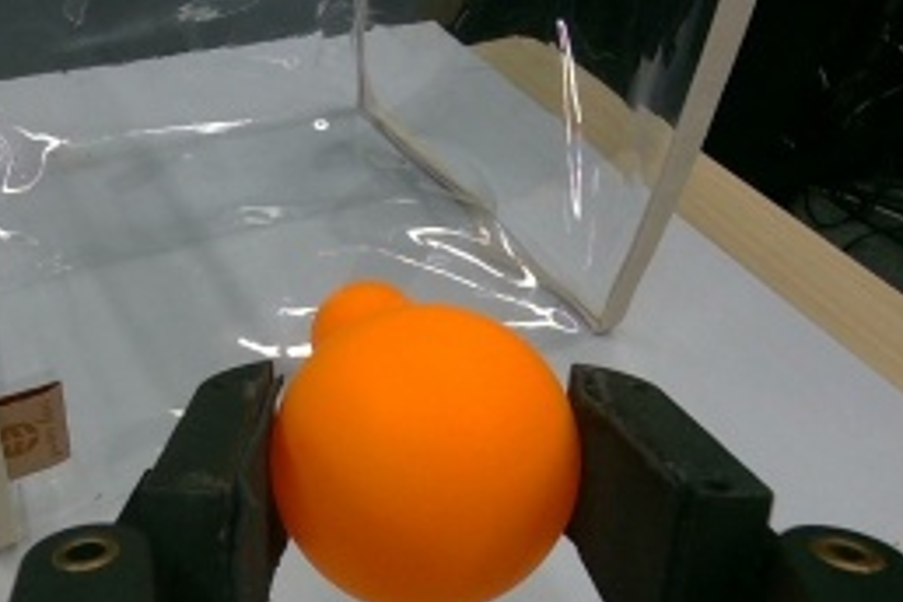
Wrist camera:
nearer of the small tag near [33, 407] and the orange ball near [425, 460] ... orange ball
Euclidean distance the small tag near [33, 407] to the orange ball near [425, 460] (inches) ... 6.0
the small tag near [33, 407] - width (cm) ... 1.6
